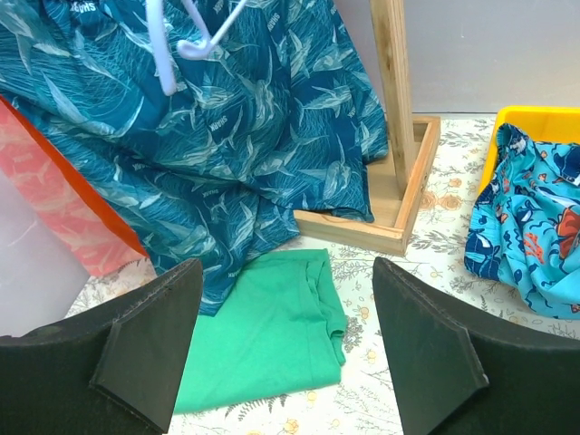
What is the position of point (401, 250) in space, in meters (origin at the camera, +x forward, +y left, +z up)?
(0.508, -0.158, -0.042)

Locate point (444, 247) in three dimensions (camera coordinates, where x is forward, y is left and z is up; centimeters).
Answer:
(50.9, -22.1, -3.8)

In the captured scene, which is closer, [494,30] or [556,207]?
[556,207]

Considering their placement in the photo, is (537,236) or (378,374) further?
(378,374)

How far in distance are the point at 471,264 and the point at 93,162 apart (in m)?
0.449

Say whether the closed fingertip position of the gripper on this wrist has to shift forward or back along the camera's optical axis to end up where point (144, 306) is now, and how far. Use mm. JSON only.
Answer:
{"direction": "back", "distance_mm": 57}

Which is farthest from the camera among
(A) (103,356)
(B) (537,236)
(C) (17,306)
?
(C) (17,306)

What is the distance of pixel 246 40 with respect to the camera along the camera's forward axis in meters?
0.438

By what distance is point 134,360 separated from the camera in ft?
0.282

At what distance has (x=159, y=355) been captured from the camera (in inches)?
3.97

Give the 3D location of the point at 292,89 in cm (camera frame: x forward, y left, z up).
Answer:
(55.3, -0.3, 20.6)

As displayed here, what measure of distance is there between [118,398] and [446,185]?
0.571 metres

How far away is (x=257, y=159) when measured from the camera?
54.0 cm

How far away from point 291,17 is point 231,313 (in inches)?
17.27

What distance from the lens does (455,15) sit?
52.8 centimetres

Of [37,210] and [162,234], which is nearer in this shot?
[162,234]

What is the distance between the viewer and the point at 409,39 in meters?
0.583

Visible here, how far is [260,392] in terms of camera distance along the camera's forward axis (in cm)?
47.2

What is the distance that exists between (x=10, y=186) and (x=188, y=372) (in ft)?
1.436

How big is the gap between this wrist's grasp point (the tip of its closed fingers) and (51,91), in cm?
32.4

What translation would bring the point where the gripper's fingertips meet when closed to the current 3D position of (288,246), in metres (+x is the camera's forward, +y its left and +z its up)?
(0.451, 0.001, -0.024)

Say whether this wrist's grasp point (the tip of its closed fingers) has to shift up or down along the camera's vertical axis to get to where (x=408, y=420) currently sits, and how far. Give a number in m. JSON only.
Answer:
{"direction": "down", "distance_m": 0.041}

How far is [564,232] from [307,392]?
35.6 centimetres

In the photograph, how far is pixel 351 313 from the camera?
1.650ft

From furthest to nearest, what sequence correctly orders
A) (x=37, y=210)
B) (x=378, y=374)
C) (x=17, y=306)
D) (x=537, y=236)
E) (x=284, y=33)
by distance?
(x=17, y=306), (x=37, y=210), (x=284, y=33), (x=378, y=374), (x=537, y=236)

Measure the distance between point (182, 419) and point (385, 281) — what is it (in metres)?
0.488

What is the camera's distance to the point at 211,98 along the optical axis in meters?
0.418
